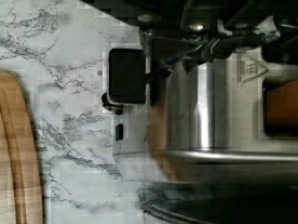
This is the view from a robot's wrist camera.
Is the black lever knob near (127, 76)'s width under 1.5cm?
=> No
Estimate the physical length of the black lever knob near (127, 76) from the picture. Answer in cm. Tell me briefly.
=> Taking its longest dimension, the black lever knob near (127, 76) measures about 3.8cm.
